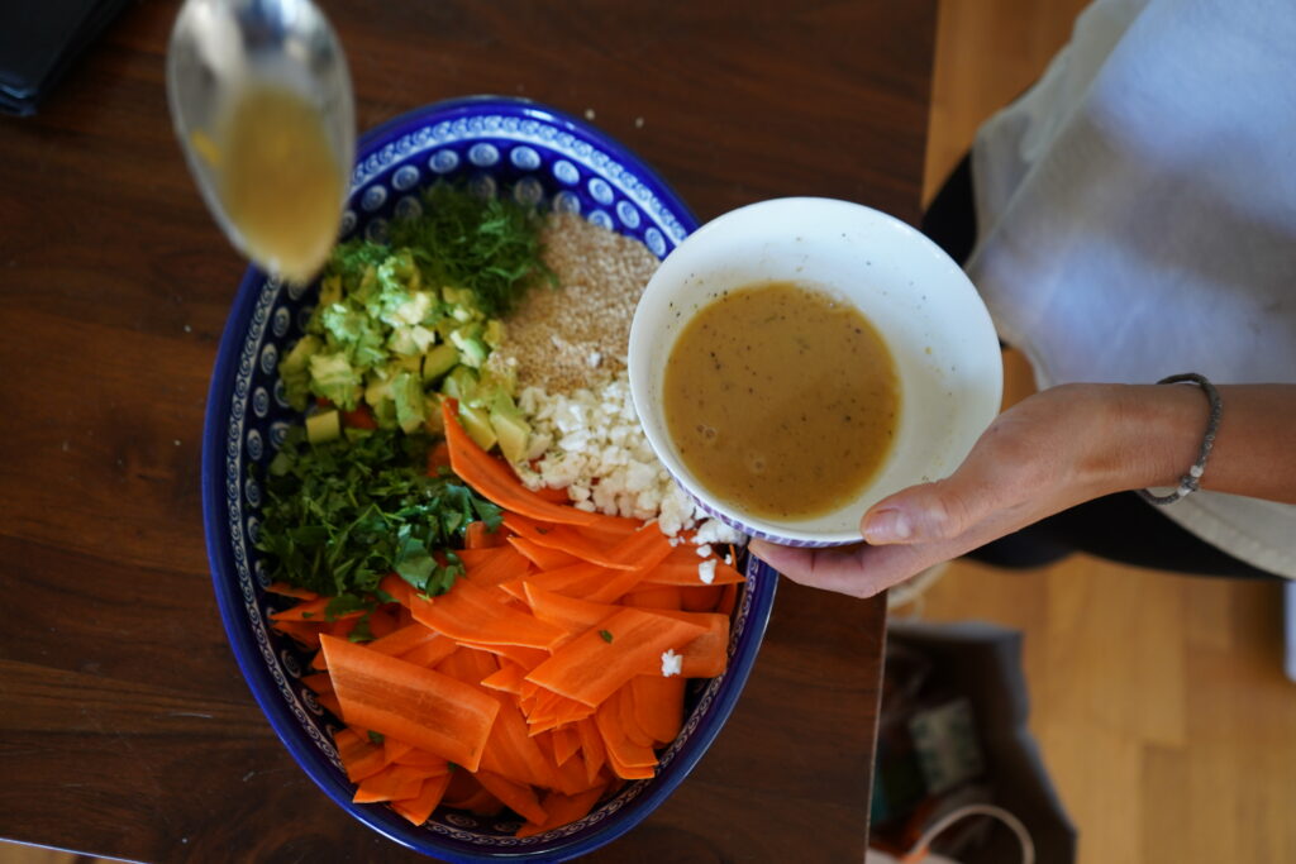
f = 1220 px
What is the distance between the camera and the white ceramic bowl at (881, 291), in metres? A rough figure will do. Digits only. 0.49
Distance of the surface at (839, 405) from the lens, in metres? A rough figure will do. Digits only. 0.49
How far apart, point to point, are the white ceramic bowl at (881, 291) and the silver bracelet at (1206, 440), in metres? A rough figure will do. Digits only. 0.13
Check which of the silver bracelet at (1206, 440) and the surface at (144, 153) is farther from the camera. surface at (144, 153)
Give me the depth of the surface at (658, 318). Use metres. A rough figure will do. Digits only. 0.46
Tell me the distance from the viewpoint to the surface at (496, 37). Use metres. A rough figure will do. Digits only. 0.59
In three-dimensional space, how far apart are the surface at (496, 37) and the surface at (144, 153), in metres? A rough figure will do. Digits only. 0.17
